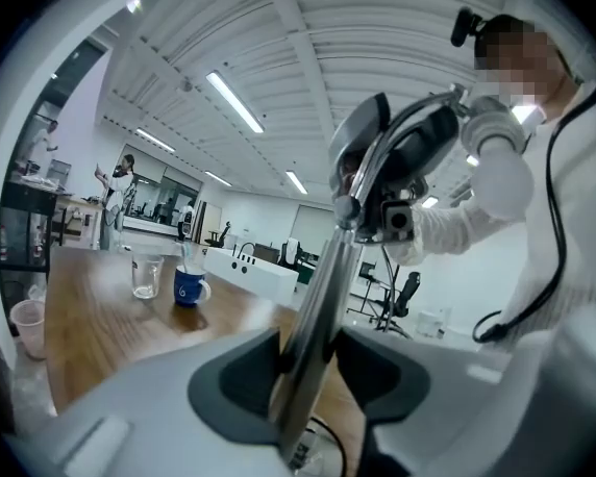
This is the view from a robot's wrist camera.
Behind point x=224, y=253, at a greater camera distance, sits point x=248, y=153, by 1.22 m.
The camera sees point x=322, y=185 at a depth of 4.20 m.
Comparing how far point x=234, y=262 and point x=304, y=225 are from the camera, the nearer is point x=234, y=262.
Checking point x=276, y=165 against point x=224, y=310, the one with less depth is point x=224, y=310.
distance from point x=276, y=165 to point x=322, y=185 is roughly 1.34 m
